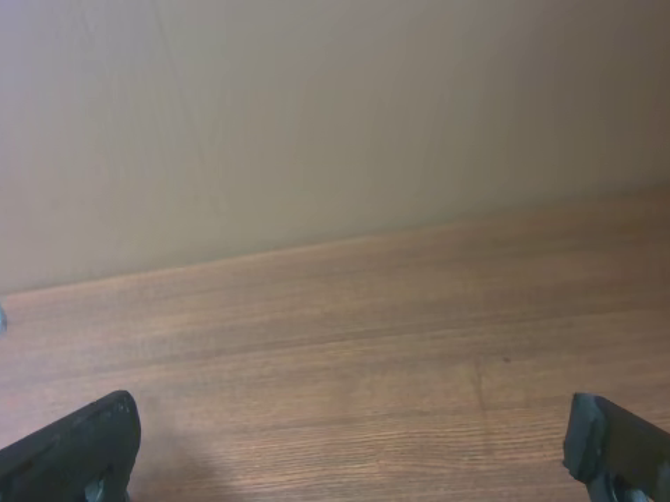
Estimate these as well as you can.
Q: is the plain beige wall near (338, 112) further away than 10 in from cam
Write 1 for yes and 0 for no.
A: 1
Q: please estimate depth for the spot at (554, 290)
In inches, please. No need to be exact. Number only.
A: 17
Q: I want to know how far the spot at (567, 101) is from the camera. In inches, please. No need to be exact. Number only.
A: 21
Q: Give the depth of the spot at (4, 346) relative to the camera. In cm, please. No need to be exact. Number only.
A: 56
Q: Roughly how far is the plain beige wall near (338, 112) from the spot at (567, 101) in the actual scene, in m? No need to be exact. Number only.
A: 0.28
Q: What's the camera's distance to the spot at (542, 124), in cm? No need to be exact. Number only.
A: 55
